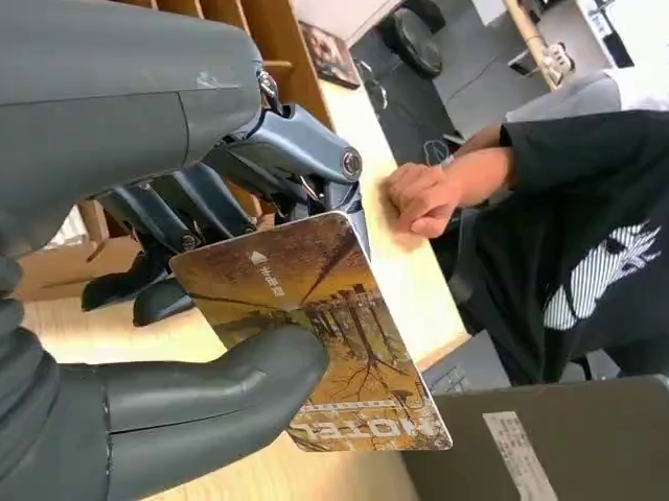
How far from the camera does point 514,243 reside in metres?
0.689

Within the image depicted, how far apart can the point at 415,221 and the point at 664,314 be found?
43.8 cm

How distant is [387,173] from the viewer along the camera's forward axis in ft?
1.796

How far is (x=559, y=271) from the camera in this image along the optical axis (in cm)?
65.8

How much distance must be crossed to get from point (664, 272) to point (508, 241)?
0.211 m

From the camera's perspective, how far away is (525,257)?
0.678m

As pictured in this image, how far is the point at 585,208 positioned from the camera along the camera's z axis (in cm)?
63.8

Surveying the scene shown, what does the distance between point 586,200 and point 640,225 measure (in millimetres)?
75

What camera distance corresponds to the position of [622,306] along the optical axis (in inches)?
25.66

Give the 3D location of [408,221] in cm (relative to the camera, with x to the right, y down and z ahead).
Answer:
(8.2, -3.2, 50.1)

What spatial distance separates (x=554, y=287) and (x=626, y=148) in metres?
0.214

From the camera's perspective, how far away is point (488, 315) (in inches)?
27.76

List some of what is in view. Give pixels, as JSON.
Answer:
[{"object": "card", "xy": [330, 334]}]

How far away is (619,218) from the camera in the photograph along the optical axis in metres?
0.618

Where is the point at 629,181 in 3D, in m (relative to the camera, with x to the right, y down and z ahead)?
(0.404, -0.095, 0.611)
